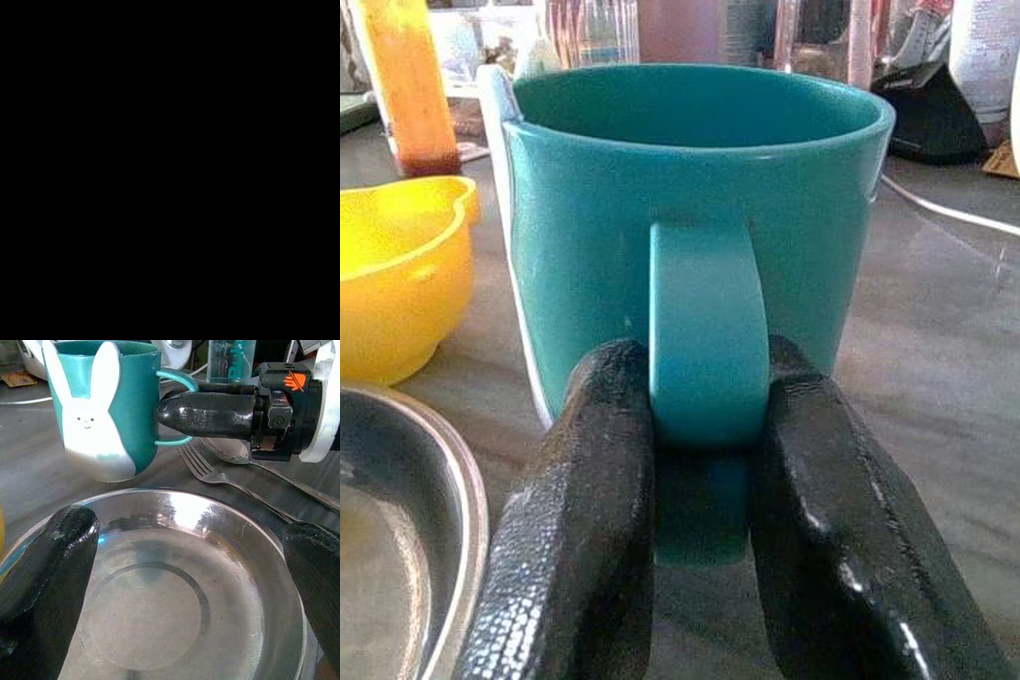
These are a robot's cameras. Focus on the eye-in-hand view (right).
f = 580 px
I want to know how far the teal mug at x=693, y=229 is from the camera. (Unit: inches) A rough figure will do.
3
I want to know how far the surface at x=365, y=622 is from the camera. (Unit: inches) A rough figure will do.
5
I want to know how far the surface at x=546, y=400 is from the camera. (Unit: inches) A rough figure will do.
5
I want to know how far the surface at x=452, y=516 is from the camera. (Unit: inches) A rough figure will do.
5
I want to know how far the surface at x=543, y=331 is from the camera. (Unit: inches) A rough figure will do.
4
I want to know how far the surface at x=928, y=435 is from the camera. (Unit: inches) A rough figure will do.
7
